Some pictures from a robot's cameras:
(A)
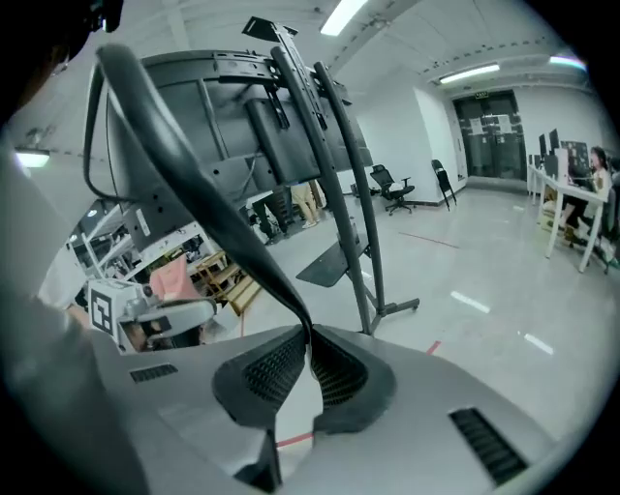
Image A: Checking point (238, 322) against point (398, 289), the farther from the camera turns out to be point (238, 322).
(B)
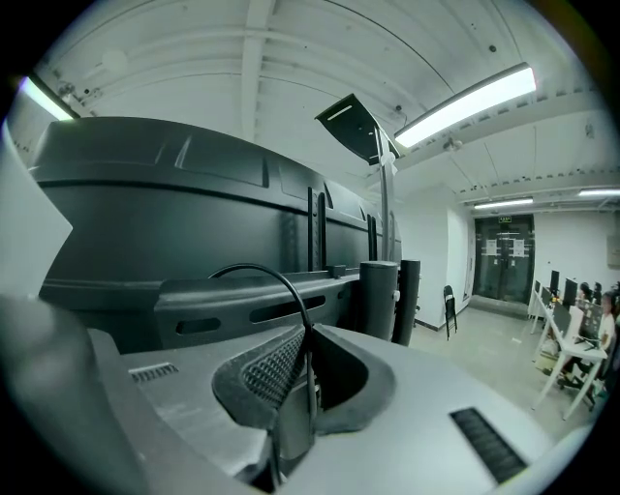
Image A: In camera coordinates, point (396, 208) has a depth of 3.0 m.
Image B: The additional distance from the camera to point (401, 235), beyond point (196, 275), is 2.9 m.
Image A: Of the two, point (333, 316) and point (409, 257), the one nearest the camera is point (333, 316).
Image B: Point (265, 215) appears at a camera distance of 0.2 m.
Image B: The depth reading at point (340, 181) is 2.4 m.
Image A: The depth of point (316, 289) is 1.6 m.
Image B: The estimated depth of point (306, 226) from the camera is 0.3 m.
